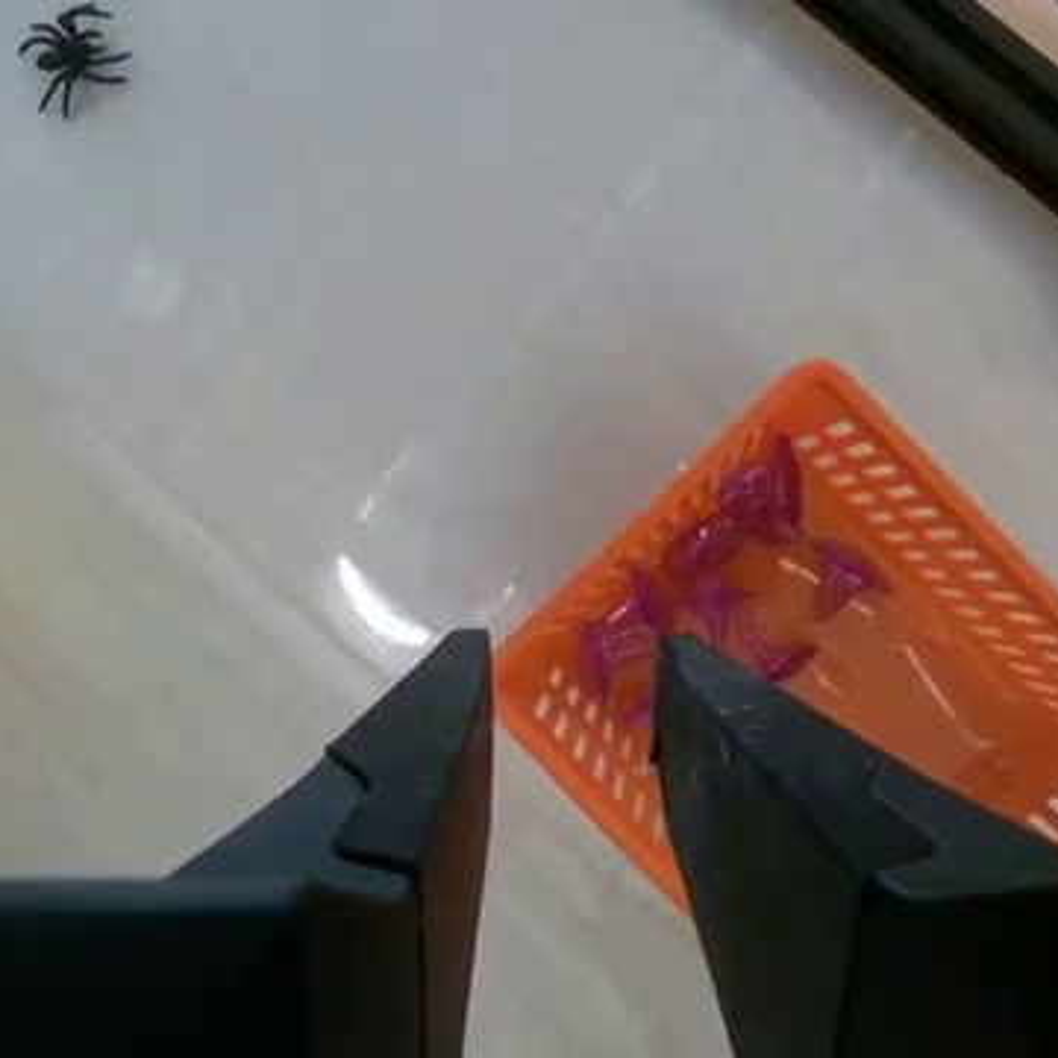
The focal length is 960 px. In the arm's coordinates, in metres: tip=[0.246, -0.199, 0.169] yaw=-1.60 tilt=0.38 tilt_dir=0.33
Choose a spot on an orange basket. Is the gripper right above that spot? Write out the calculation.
Orange basket: at (894, 636)
Spot straight below the gripper: (623, 588)
Offset right in the picture: about 0.075 m
Offset up in the picture: about -0.013 m
Picture right, in the arm's axes = (cos(yaw), sin(yaw)) = (cos(-1.60), sin(-1.60)) = (-0.029, -1.000)
Picture up, in the arm's axes = (-sin(yaw), cos(yaw)) = (1.000, -0.029)
Move = offset right * picture right + offset up * picture up = 0.075 * (-0.029, -1.000) + (-0.013) * (1.000, -0.029) = (-0.015, -0.075) m
Target = tip + move = (0.246, -0.199) + (-0.015, -0.075) = (0.231, -0.274) m
Distance to move = sqrt((-0.015)^2 + (-0.075)^2) = 0.076 m
Lined up (within 0.02 m)? 0.076 >= 0.02, so no
